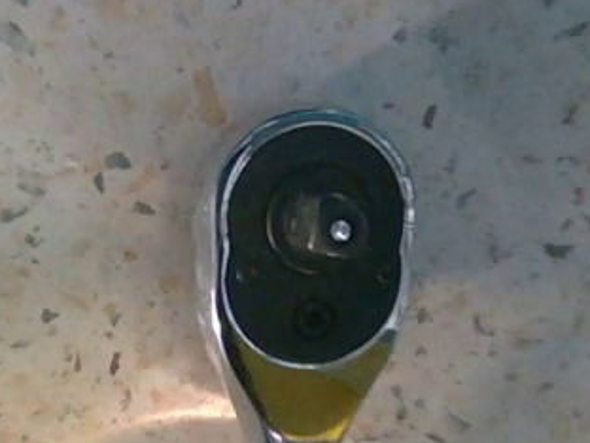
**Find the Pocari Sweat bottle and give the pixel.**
This photo doesn't show any Pocari Sweat bottle.

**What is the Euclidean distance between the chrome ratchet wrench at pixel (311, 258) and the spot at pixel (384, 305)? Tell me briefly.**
Somewhere around 1.1 centimeters.

